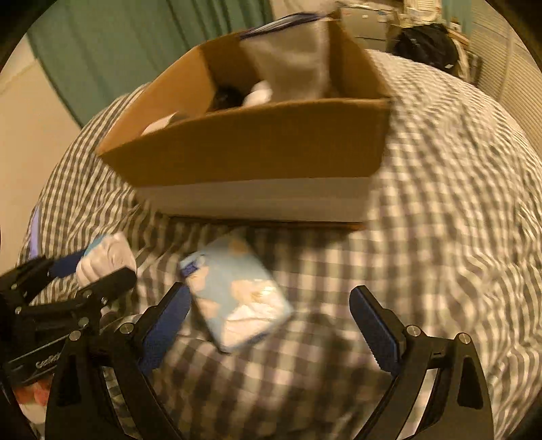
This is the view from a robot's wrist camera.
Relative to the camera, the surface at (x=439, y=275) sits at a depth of 10.2 centimetres.
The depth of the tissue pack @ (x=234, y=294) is 12.3 centimetres.
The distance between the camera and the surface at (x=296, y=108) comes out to 6.6 centimetres.
